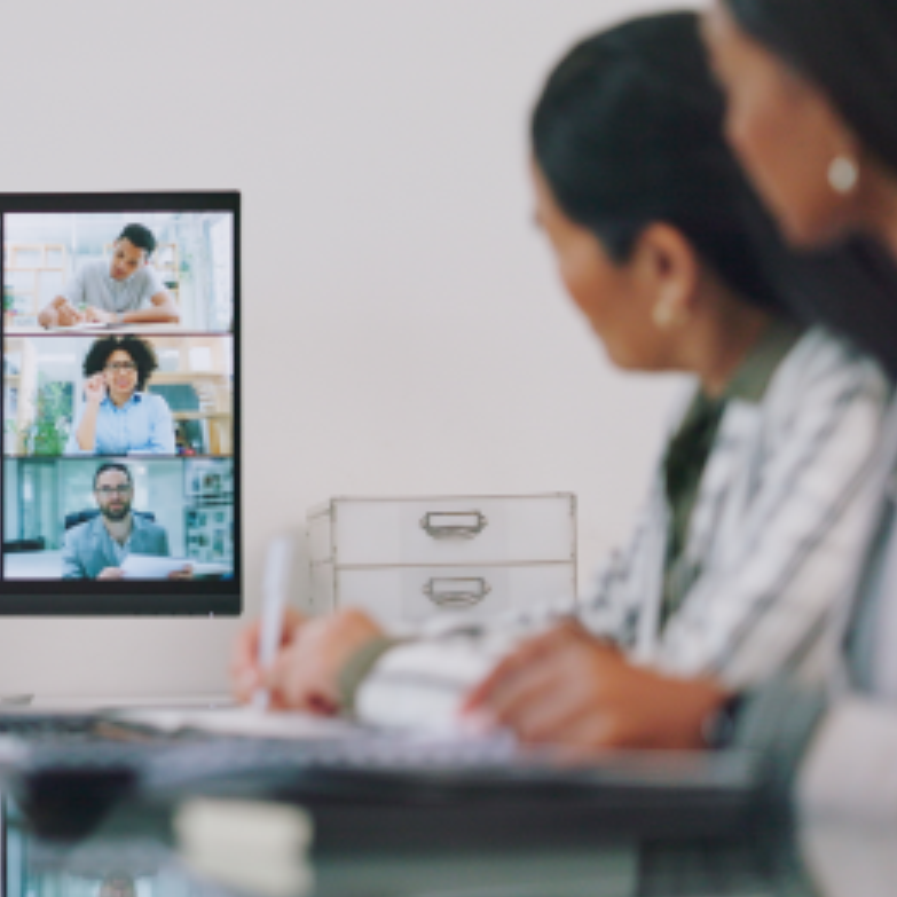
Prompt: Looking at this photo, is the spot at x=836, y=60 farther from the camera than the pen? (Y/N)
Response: N

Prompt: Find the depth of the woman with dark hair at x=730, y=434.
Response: 175 cm

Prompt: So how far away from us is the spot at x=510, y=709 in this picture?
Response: 152 cm

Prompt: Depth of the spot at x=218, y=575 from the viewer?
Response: 263 cm

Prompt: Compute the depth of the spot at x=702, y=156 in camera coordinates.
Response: 176 cm

